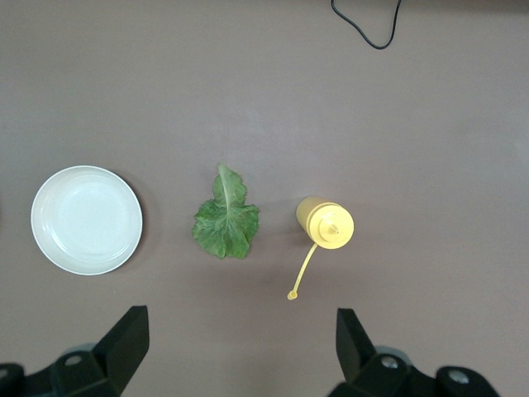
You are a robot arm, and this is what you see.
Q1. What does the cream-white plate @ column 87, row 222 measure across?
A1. 19.5 cm

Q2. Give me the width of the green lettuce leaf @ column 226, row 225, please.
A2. 10.9 cm

